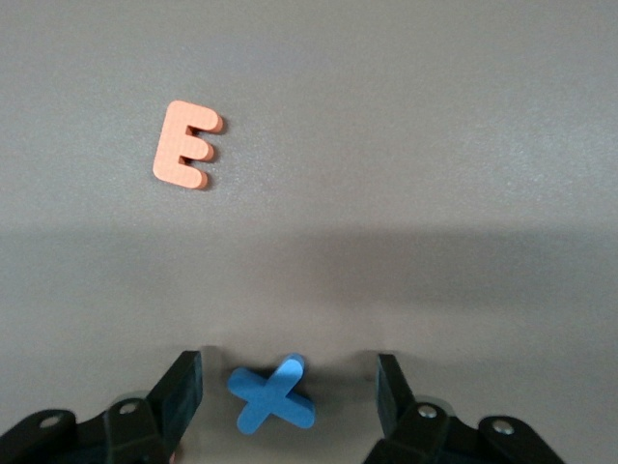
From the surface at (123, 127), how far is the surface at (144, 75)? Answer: 22 millimetres
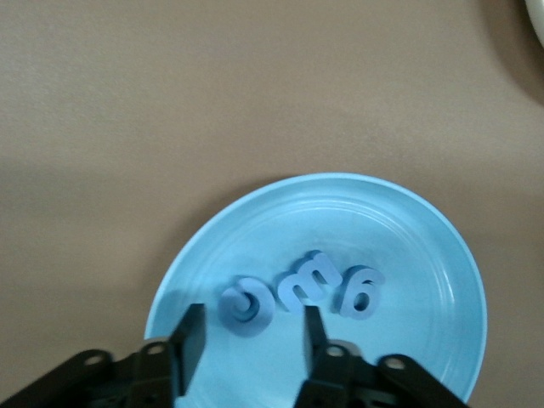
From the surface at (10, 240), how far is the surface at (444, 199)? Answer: 253 millimetres
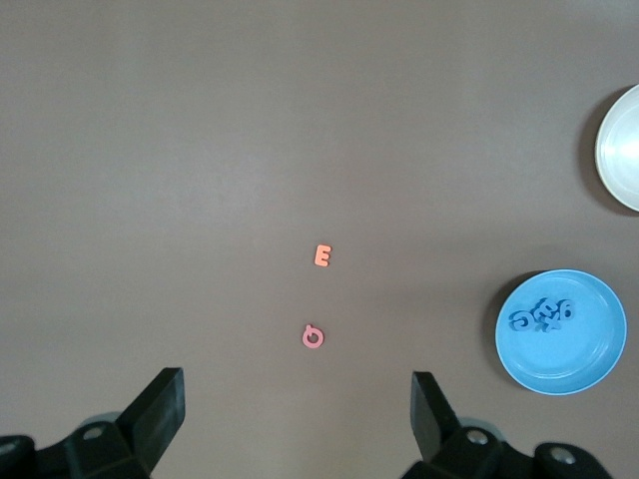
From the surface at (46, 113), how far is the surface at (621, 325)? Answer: 945 millimetres
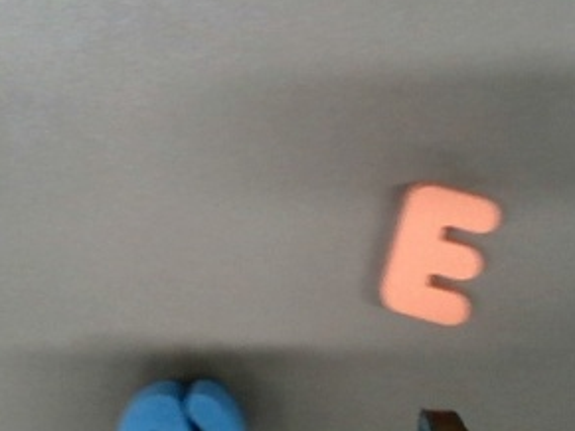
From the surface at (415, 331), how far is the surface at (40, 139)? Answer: 106 millimetres
